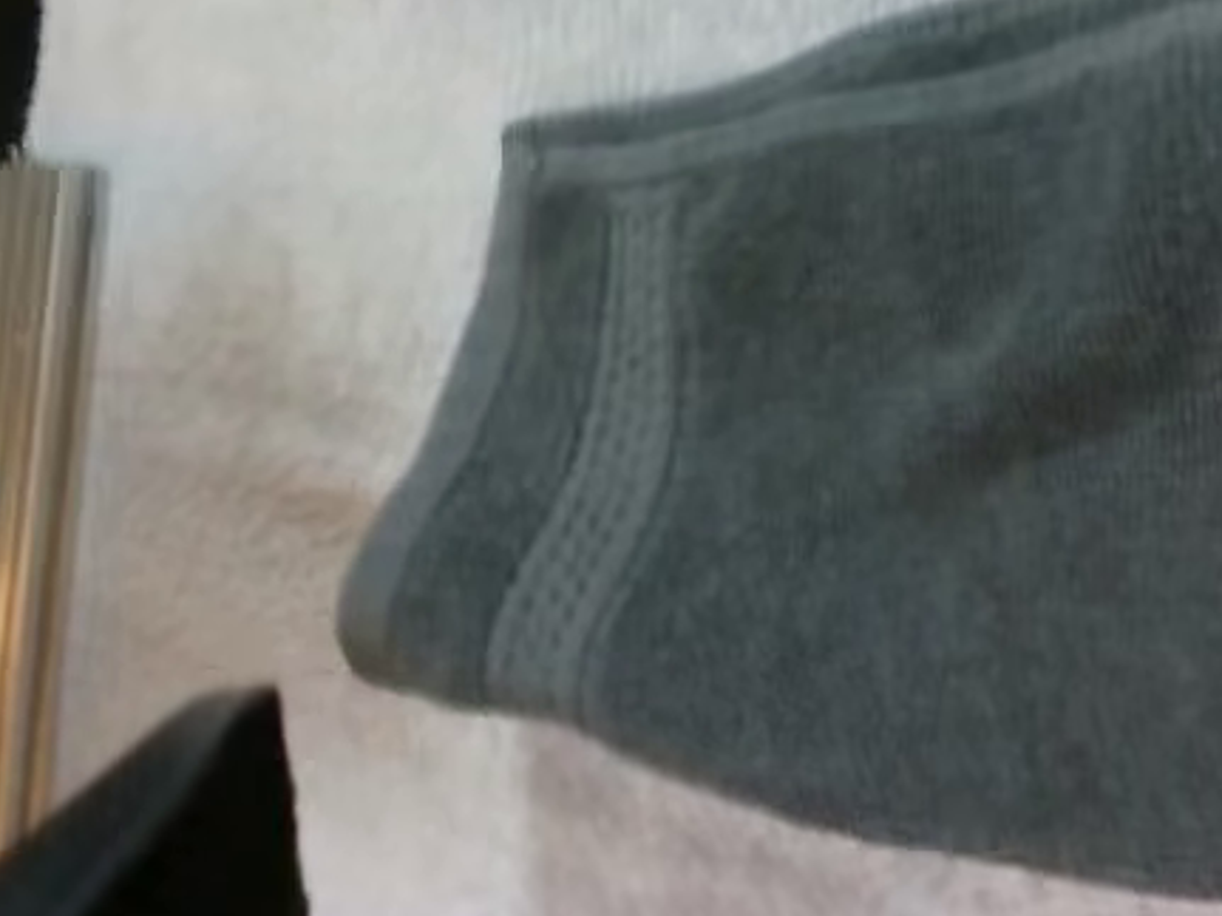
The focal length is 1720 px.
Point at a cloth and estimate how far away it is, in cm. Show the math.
Pixel: (928, 452)
Opposite edges: (963, 7), (963, 852)
Apparent size = 852 − 7 = 845 px
Physical size ≈ 15.2 cm
Distance from the camera = focal length × physical size / apparent size = 1720 × 15.2 / 845 = 30.9 cm
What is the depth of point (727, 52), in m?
0.37
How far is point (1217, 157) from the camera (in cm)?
27.7
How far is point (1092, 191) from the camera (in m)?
0.29
